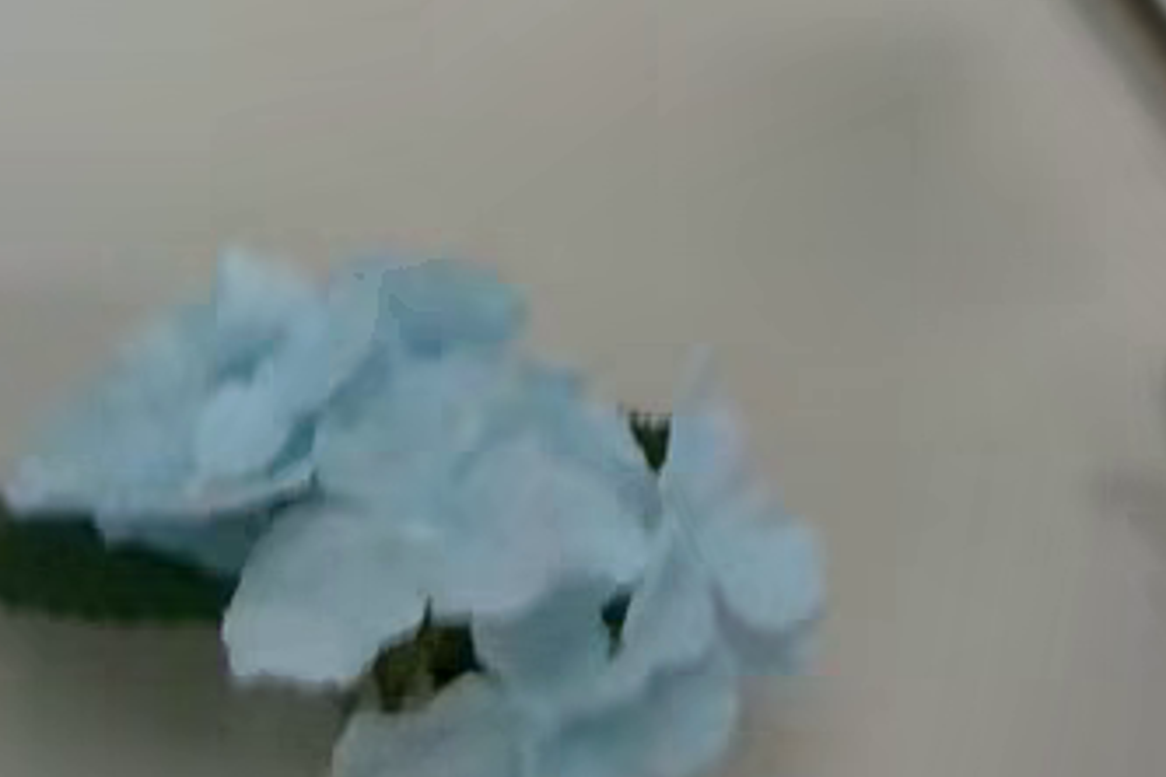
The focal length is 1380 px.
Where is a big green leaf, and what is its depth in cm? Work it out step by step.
Location: (120, 589)
Endpoints: (22, 611), (48, 520)
Apparent span = √((48 - 22)² + (611 - 520)²) = 95 px
Real span ≈ 1.8 cm
Distance = focal length × real span / apparent span = 1380 × 1.8 / 95 = 26.1 cm
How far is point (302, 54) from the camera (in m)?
0.40
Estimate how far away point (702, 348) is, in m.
0.42
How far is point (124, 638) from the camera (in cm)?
31.0
